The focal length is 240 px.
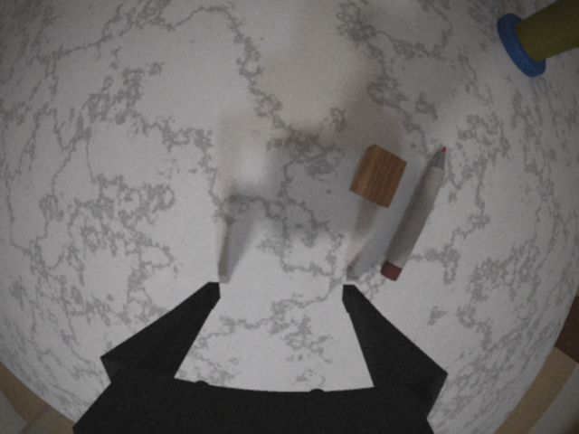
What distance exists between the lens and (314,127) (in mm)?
176

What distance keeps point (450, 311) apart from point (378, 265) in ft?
0.362

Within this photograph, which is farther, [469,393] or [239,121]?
[469,393]

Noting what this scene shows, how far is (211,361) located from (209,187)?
0.167 m

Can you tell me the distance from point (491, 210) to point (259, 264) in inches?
9.18

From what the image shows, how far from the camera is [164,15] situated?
15.6 centimetres

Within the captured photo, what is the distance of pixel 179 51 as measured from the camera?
0.163m

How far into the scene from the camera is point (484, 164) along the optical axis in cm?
18.2

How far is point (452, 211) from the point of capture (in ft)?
0.615

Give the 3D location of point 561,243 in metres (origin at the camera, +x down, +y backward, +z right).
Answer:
(0.040, -0.199, 0.407)

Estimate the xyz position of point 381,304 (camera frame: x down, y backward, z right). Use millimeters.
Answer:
(78, -198, 82)

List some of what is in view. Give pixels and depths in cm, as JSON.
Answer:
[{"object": "block", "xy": [378, 175], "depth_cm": 16.6}, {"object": "marker", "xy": [415, 219], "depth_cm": 17.3}]

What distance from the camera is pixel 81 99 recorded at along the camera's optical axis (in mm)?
164

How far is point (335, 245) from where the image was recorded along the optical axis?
7.44 inches

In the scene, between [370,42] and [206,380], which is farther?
[206,380]

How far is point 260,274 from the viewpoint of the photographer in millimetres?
191

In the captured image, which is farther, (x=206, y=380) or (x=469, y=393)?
(x=469, y=393)

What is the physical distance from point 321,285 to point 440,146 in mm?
159
